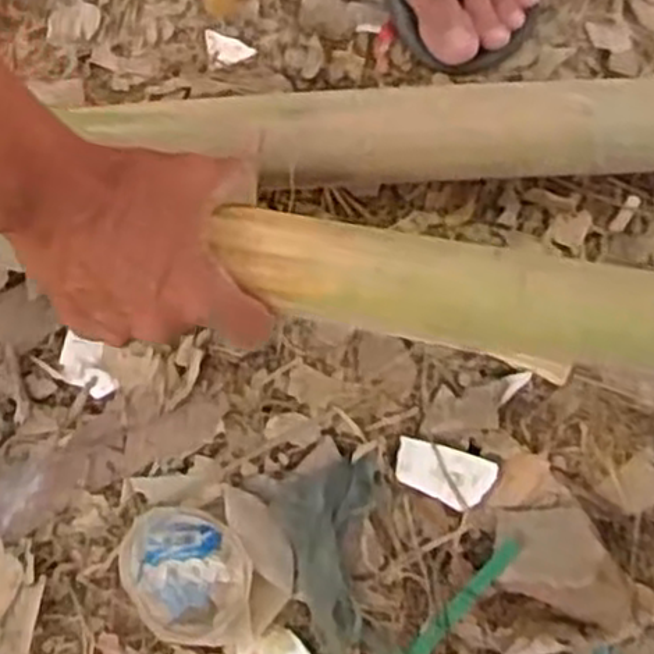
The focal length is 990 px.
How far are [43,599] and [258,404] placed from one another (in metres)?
0.16

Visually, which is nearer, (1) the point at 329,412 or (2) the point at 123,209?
(2) the point at 123,209

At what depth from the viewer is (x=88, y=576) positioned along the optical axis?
53.7 cm

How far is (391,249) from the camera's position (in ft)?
1.71

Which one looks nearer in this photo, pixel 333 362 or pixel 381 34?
pixel 333 362

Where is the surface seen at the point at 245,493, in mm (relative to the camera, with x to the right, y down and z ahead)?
(-46, 94, 556)

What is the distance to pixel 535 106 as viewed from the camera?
60.2cm

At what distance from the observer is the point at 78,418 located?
558 mm

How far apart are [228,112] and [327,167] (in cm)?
6.8

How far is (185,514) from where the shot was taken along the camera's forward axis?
543 millimetres

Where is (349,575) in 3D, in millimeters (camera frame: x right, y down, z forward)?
(12, 135, 545)

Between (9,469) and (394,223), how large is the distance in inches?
11.11

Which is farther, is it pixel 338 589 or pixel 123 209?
pixel 338 589

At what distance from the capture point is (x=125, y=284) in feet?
1.49

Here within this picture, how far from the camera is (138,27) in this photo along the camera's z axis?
669 mm

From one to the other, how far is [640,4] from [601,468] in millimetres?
332

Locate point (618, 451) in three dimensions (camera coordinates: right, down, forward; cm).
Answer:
(16.6, 7.2, 59.3)

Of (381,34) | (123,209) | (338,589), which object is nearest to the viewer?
(123,209)

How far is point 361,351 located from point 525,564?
0.497 ft

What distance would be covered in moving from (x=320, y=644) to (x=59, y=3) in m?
0.46

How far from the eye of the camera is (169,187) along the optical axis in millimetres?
467

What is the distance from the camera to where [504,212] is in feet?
2.12

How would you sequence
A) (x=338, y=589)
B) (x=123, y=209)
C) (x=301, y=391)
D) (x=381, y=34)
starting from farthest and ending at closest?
(x=381, y=34)
(x=301, y=391)
(x=338, y=589)
(x=123, y=209)
